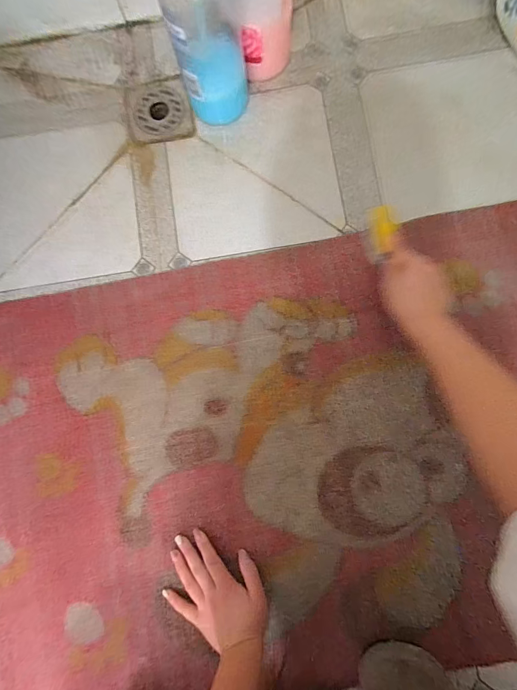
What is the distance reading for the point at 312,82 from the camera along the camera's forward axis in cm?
48.9

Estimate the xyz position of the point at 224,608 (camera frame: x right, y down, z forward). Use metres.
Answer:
(-0.041, 0.320, 0.388)

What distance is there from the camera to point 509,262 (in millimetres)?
449

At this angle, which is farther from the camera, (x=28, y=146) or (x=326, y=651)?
(x=28, y=146)

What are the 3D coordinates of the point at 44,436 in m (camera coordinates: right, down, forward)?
(-0.303, 0.129, 0.454)

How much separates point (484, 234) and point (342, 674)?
0.601 m

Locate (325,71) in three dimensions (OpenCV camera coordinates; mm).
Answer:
(102, -417, 490)

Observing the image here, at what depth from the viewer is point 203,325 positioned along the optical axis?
454 millimetres

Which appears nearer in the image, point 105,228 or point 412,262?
point 412,262

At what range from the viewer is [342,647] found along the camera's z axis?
0.396 metres

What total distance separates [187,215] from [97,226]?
0.139 metres

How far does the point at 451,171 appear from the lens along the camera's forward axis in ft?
1.522

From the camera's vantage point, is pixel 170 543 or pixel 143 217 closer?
pixel 170 543

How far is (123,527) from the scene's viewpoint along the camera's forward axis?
1.415ft

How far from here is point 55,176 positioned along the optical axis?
0.491 m

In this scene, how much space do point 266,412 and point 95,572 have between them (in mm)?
310

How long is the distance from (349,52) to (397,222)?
282mm

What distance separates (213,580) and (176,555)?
0.186 feet

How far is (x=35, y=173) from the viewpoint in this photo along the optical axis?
19.24 inches

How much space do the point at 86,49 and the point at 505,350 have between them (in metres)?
0.786

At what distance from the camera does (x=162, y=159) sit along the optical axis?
490mm
